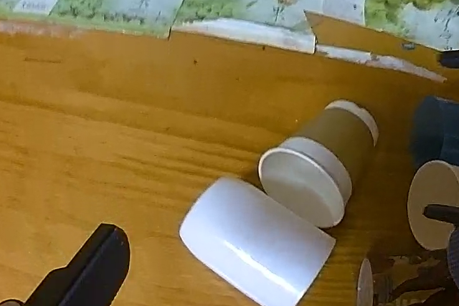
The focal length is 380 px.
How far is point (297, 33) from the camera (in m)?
0.403
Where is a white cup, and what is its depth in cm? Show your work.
Pixel: (237, 230)
Opposite edges: (194, 203), (312, 282)
Apparent span = √((312 - 194)² + (282 - 203)²) = 142 px
Physical span ≈ 8.8 cm
Depth = focal length × physical span / apparent span = 380 × 8.8 / 142 = 23.5 cm
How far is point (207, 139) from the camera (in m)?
0.320
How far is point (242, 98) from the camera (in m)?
0.350
